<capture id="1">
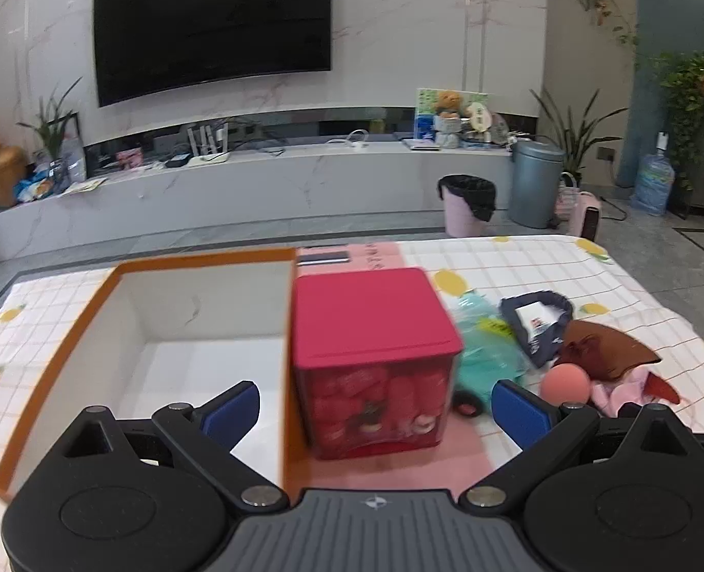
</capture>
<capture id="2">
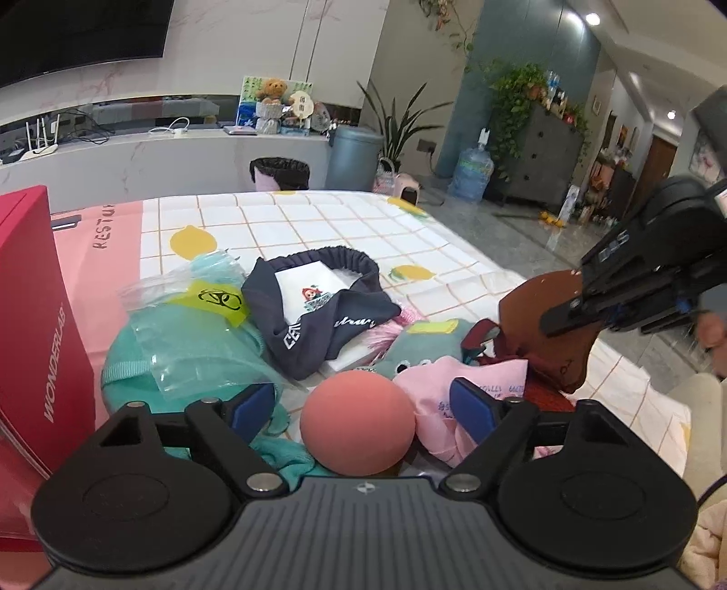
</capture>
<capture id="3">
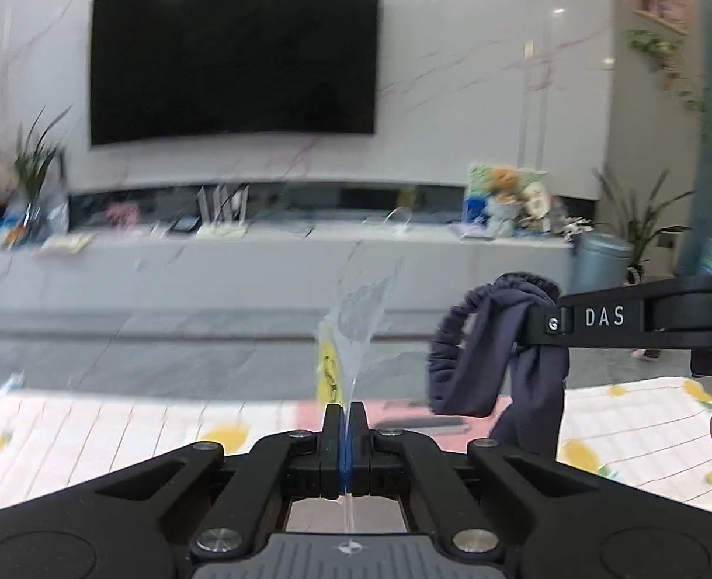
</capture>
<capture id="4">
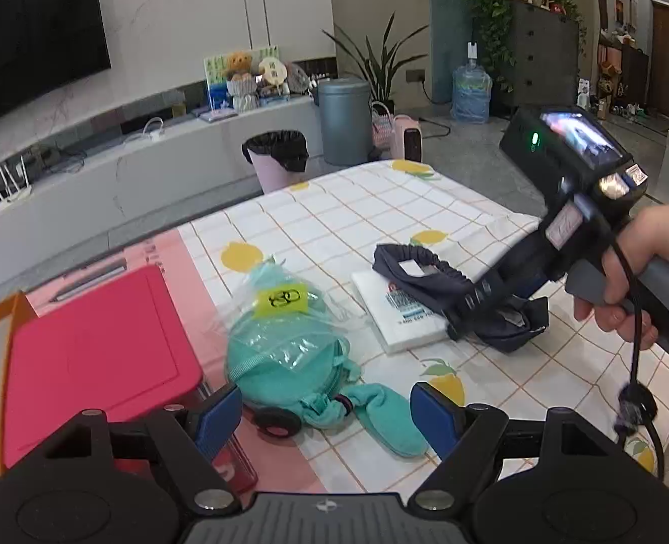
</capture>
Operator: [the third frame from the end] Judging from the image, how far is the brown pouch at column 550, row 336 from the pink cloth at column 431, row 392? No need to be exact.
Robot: 0.1 metres.
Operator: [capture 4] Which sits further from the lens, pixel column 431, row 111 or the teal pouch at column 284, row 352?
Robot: Pixel column 431, row 111.
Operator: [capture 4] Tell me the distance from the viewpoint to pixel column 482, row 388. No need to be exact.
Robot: 0.3 metres.
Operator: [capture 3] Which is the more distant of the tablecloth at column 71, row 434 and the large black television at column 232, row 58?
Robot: The large black television.
